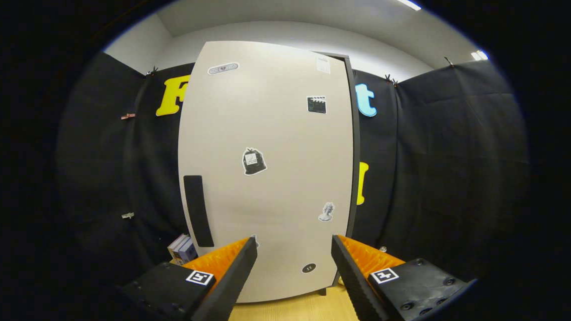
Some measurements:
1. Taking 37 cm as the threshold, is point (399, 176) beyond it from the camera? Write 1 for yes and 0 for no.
1
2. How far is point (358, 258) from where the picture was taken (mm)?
90 mm or so.
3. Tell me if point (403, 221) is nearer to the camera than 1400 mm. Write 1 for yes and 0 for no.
1
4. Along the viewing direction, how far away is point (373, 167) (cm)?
About 90.4 cm from the camera.
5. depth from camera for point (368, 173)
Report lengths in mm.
Roughly 905 mm.
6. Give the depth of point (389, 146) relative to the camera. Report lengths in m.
The depth is 0.897 m.
